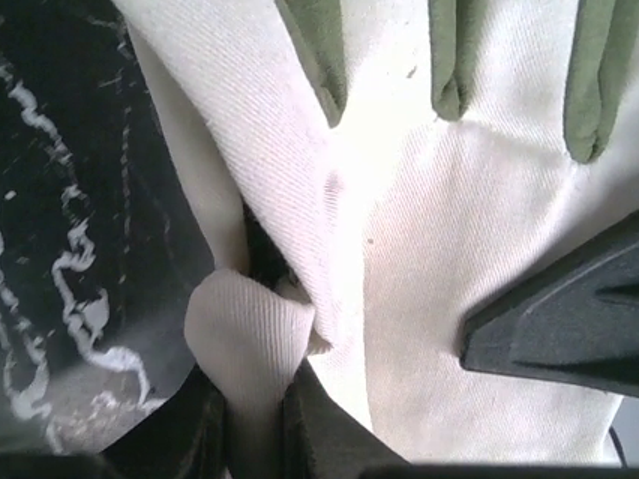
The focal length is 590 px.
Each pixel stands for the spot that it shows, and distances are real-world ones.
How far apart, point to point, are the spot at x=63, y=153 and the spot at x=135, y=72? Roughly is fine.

6 cm

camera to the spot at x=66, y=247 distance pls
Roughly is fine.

27 cm

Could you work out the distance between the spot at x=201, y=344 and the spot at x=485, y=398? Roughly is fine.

9 cm

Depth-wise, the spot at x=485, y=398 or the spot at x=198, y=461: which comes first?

the spot at x=198, y=461

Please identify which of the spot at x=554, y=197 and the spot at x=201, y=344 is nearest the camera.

the spot at x=201, y=344

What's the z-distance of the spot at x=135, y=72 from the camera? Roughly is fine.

29 cm

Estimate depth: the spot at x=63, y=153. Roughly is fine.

27 cm

